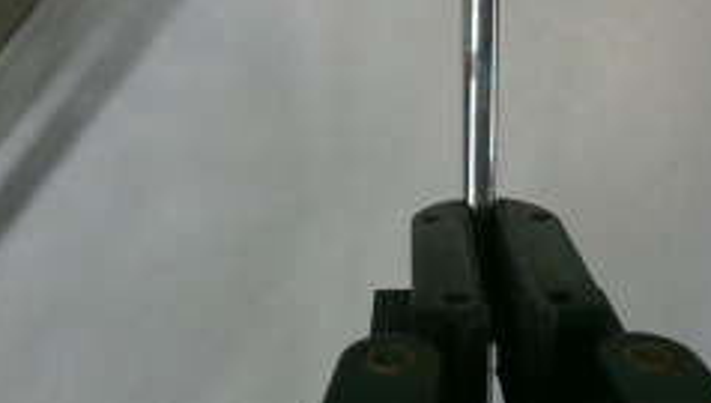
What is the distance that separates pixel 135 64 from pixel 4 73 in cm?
3.0

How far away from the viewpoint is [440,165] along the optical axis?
0.16 meters

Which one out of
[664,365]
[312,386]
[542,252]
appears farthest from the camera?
[312,386]

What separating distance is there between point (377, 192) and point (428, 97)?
27 millimetres

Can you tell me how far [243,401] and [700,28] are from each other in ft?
0.48

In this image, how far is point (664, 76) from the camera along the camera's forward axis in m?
0.16

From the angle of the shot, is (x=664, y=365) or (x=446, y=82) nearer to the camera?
(x=664, y=365)

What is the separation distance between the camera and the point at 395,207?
0.16 meters

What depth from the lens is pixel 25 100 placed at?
6.34 inches

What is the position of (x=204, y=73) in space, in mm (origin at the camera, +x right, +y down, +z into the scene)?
(-36, -31, 161)

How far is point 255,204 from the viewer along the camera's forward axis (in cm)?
15.9

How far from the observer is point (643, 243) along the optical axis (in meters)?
0.15

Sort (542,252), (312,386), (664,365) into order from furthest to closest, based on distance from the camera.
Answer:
(312,386) → (542,252) → (664,365)

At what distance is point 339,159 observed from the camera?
159 mm

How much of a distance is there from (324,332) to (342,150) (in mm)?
44

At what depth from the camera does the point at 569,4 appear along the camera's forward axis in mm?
159

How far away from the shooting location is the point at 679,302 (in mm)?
154

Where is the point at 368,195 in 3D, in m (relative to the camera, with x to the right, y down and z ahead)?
(0.004, -0.001, 0.158)

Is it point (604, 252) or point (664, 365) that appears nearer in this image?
point (664, 365)

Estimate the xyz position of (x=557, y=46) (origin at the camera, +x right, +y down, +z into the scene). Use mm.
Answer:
(51, -39, 159)

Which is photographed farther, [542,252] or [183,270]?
[183,270]

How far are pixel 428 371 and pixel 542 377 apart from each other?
1.5 cm
